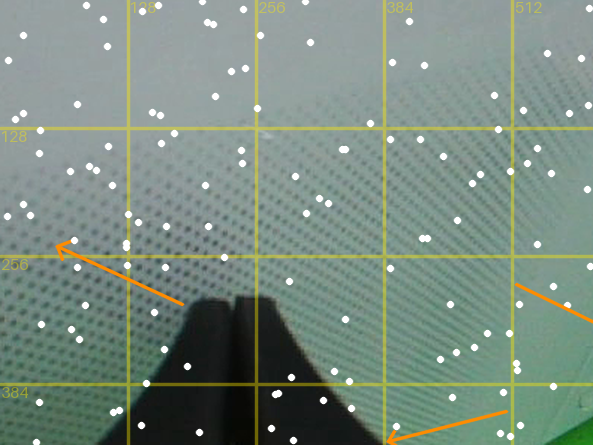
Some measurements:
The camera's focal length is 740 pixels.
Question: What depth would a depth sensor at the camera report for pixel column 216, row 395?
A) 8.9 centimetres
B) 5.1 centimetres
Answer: A

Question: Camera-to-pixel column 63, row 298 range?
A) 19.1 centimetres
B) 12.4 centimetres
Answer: B

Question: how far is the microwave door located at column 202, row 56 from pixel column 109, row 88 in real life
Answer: 1.7 centimetres

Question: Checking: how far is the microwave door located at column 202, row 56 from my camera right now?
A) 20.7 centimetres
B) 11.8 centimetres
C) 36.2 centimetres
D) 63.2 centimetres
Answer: B

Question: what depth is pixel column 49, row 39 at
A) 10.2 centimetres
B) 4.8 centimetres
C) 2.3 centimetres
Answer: A

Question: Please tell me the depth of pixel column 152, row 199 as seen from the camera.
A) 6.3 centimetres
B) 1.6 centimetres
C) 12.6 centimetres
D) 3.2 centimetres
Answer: C

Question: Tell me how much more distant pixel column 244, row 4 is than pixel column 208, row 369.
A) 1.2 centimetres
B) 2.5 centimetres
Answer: B

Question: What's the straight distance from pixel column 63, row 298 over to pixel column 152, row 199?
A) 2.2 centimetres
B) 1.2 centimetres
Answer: A

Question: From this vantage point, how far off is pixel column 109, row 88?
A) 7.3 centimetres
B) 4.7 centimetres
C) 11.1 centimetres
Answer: C

